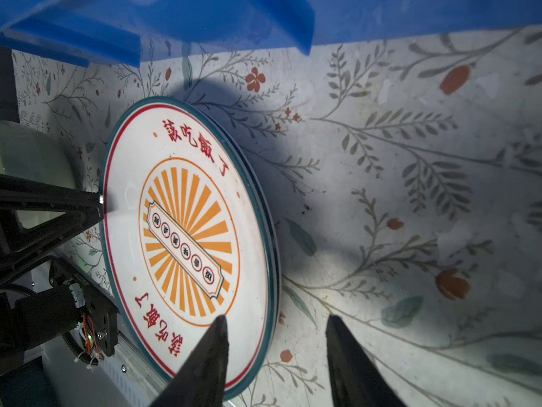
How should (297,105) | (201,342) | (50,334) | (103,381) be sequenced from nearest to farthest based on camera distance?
(201,342), (297,105), (50,334), (103,381)

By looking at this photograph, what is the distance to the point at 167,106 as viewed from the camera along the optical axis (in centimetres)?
14.5

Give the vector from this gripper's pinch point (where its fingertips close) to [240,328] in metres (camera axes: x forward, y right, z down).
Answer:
(0.054, -0.022, 0.027)

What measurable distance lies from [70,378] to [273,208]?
592 millimetres

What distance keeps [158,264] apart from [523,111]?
0.244m

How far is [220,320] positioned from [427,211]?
0.321ft

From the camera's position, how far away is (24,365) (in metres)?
0.564

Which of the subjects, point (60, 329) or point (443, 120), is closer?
point (443, 120)

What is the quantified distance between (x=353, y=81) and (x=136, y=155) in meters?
0.175

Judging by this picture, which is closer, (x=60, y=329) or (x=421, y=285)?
(x=421, y=285)

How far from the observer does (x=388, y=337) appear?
0.377 ft

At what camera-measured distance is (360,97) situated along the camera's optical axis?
0.354ft

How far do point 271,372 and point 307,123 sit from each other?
0.159 meters

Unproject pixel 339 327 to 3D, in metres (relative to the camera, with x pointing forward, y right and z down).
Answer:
(0.083, 0.025, 0.042)

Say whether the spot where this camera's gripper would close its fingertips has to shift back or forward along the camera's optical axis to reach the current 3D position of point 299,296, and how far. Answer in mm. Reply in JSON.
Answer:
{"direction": "forward", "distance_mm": 47}

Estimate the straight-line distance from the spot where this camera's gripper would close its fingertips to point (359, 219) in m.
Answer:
0.063

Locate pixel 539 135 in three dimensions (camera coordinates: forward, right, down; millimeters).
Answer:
(77, 95, -23)

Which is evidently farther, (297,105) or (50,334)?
(50,334)

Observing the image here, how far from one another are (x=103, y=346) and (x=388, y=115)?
420 mm

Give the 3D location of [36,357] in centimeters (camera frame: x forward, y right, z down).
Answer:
(58.2, -57.0, 35.1)

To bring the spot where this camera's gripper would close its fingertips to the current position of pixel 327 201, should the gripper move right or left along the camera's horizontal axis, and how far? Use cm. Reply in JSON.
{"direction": "right", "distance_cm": 2.8}

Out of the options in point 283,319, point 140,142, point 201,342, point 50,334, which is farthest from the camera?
point 50,334

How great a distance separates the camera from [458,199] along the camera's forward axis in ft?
0.302

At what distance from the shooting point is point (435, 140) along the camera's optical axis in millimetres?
94

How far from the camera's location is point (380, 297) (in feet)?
0.376

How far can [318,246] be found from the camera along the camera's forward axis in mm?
131

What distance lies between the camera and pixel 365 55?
10.4 centimetres
